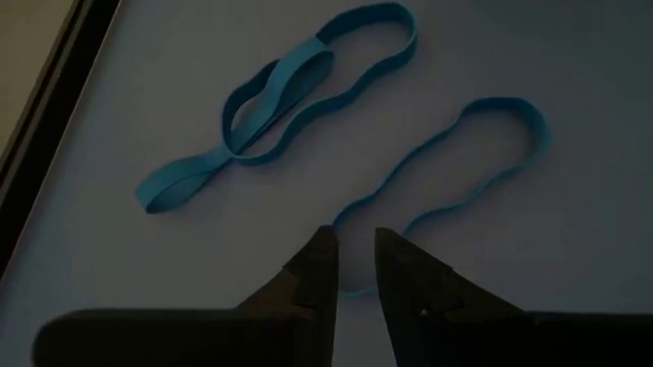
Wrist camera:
How should I move — left/right, up/down — so the gripper aims at the blue strip near (289, 77)? Tell me briefly.
I'd say 35 mm left and 49 mm up.

Suppose you drive the end effector forward by 170 mm. Would you still come up short of the blue strip near (289, 77)?
no

